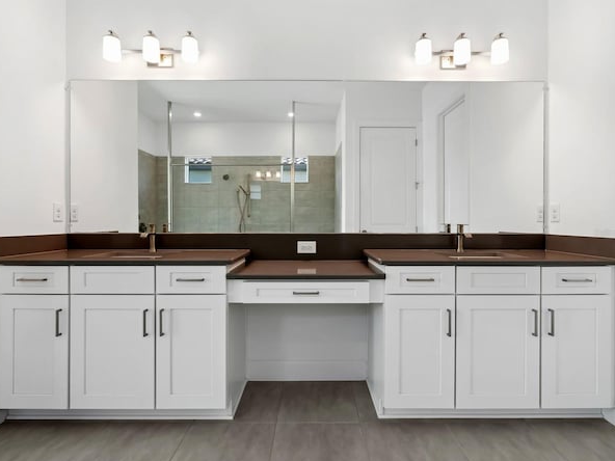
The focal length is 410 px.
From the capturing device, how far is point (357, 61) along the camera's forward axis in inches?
107

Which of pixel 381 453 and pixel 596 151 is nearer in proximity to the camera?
pixel 381 453

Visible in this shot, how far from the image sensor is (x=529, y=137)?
2.74 m

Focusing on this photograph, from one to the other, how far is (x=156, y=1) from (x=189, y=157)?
1.03 m

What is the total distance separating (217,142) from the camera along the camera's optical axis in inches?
107

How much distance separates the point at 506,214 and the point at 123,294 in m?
2.39

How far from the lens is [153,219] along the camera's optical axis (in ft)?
8.85

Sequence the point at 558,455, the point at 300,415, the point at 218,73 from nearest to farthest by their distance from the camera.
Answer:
1. the point at 558,455
2. the point at 300,415
3. the point at 218,73

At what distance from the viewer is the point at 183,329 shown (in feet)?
6.88

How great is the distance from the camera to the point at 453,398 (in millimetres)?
2113

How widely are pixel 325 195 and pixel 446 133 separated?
2.92 feet

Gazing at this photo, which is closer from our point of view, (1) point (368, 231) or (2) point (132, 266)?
(2) point (132, 266)

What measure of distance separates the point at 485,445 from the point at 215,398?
133 cm

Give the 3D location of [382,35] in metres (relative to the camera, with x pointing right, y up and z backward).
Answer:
(0.49, 1.27, -2.72)

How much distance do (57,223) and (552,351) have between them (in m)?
2.96

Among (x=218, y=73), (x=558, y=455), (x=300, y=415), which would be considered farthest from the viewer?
(x=218, y=73)

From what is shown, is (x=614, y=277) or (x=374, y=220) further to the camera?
(x=374, y=220)

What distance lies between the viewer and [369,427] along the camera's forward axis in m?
2.13

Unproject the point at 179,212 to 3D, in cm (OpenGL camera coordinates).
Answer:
(-84, 12, -271)

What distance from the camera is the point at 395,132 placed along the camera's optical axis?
273cm

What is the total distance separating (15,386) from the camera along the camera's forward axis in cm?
208

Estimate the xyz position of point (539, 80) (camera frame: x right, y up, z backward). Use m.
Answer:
(1.52, 0.98, -2.74)

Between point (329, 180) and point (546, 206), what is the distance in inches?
56.5
